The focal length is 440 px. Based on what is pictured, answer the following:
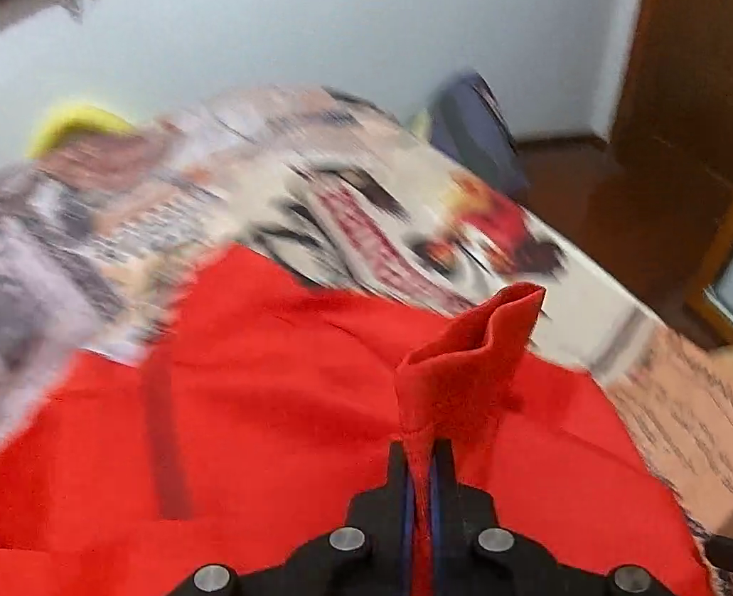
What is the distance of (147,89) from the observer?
3.338ft

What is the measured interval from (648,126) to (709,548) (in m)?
1.969

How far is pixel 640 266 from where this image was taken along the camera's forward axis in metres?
1.216

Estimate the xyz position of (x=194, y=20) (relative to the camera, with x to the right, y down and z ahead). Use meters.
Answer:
(-0.490, -0.760, 0.953)

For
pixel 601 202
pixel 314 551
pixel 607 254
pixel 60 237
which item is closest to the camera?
pixel 314 551

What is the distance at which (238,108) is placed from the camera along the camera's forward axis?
0.544 metres

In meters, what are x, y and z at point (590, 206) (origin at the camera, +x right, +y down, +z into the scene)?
(0.827, -0.364, 1.469)

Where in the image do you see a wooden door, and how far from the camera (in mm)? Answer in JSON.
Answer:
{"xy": [721, 64], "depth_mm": 1066}

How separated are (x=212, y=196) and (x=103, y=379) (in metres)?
0.237

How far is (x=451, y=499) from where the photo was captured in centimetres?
8.6

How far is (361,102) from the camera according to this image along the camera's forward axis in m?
0.653

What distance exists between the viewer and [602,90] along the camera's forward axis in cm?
169.6

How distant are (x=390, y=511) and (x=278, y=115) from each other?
548mm

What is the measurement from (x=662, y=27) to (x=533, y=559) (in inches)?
80.72

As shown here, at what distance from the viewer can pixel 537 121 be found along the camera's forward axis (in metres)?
1.703

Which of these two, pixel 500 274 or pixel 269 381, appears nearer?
pixel 269 381

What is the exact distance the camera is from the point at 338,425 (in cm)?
22.1

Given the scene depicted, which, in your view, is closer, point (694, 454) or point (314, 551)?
point (314, 551)
